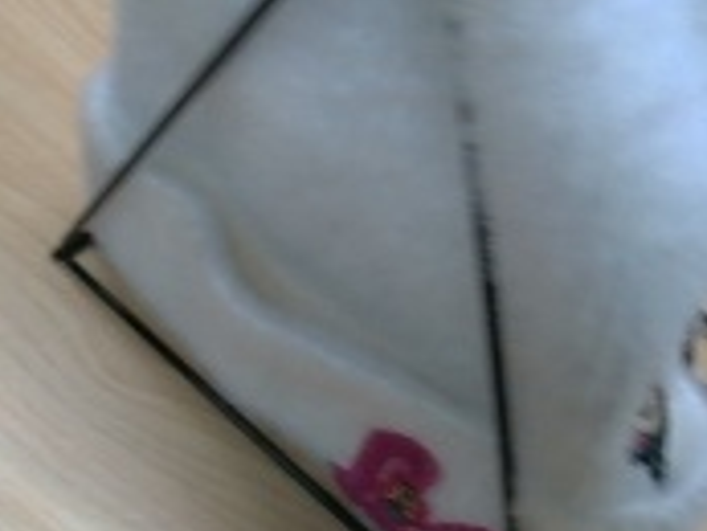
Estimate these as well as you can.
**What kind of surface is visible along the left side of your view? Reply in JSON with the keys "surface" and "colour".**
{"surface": "wood-grain surface", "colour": "light tan"}

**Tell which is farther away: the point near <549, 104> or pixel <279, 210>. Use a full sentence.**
Given the point near <549, 104> and pixel <279, 210>, the farther one from the lens is pixel <279, 210>.

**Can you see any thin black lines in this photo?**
Yes, there are some.

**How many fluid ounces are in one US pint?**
16 fluid ounces

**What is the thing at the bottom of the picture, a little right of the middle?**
It looks like a bright pink or magenta flower design.

